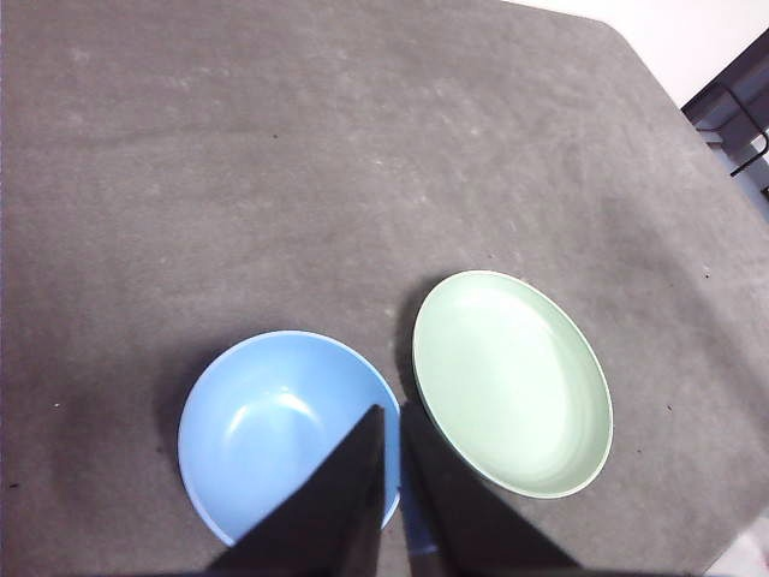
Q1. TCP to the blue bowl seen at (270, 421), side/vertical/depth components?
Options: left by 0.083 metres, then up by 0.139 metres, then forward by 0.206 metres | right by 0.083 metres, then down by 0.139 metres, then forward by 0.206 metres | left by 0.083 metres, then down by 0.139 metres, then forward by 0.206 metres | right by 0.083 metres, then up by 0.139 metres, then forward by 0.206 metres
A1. left by 0.083 metres, then down by 0.139 metres, then forward by 0.206 metres

